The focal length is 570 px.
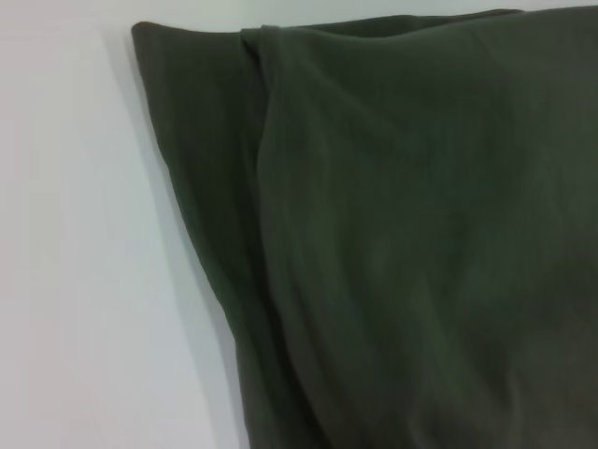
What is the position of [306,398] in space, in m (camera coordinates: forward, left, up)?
(0.211, -0.005, -0.063)

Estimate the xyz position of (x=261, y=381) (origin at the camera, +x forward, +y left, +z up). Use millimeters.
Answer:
(206, 11, -55)

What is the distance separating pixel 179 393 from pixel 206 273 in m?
0.044

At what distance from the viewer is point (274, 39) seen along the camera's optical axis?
10.34 inches

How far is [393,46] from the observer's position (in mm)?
286

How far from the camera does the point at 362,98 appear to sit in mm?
271

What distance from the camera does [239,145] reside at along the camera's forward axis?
0.807ft

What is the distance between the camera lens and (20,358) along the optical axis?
188mm

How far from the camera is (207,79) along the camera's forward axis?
0.822 ft

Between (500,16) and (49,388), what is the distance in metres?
0.284

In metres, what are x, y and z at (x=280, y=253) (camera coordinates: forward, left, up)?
(0.224, 0.005, -0.010)

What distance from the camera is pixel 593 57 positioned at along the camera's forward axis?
321mm

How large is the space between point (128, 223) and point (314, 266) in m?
0.073

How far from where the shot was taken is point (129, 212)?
0.216 metres

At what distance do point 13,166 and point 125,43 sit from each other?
72 mm

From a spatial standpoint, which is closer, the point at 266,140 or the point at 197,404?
the point at 197,404

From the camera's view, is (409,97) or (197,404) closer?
(197,404)

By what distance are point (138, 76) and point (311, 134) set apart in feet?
0.252

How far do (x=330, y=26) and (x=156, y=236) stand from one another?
138 millimetres

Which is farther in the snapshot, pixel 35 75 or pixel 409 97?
pixel 409 97

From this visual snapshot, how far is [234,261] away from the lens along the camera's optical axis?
0.220 metres
